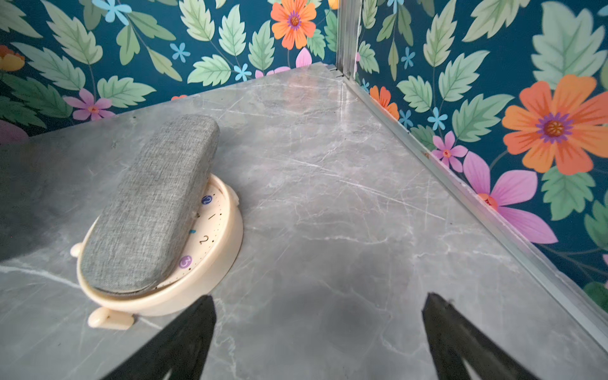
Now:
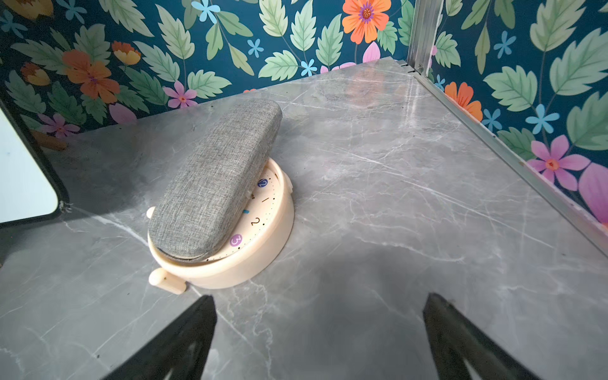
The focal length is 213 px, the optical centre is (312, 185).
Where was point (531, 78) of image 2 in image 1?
[427, 86]
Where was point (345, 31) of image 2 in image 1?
[276, 37]
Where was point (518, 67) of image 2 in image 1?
[418, 77]
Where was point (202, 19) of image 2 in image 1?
[109, 19]
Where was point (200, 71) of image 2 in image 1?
[114, 77]
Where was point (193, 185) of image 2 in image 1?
[130, 216]
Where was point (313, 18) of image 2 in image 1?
[242, 23]
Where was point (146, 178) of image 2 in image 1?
[58, 210]
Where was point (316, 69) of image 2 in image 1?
[251, 74]
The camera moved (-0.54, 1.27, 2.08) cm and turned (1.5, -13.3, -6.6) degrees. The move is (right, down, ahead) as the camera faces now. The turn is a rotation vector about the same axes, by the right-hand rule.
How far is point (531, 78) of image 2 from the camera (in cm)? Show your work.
Match in image 1: (427, 86)
Lens distortion: small, but non-square pixels can throw off triangulation
Depth by eye ≈ 24.5 cm
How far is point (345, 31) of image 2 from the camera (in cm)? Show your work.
Match in image 1: (276, 37)
Lens distortion: small, but non-square pixels can throw off triangulation
Depth by eye ≈ 40.1 cm
